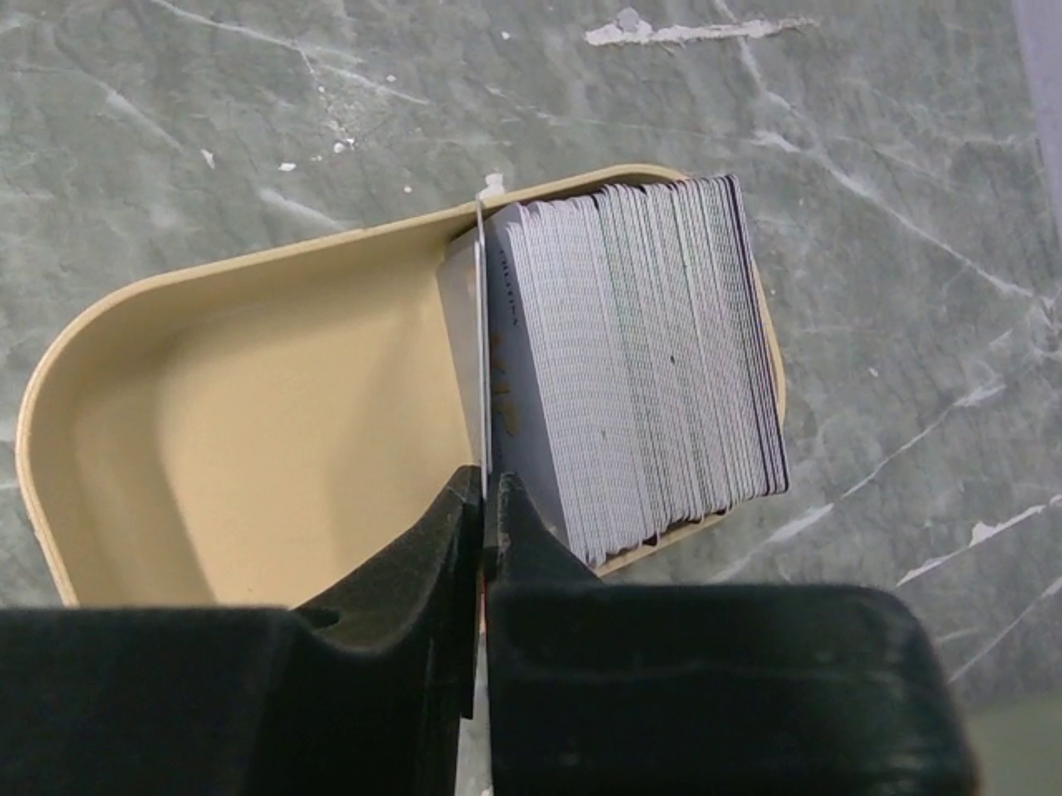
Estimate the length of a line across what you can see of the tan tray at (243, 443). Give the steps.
True size ~ 11.1 cm
Opposite edges: (22, 487), (457, 386)
Size in pixels = sqrt((457 - 22)**2 + (487 - 386)**2) = 447 px
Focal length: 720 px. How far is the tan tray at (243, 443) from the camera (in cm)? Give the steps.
Distance from the camera = focal length * true size / size in pixels = 720 * 11.1 / 447 = 17.9 cm
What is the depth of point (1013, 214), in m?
0.32
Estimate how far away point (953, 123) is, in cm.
30.5
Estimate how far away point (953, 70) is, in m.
0.31
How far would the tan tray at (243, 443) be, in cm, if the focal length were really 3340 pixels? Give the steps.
Distance from the camera = focal length * true size / size in pixels = 3340 * 11.1 / 447 = 82.9 cm
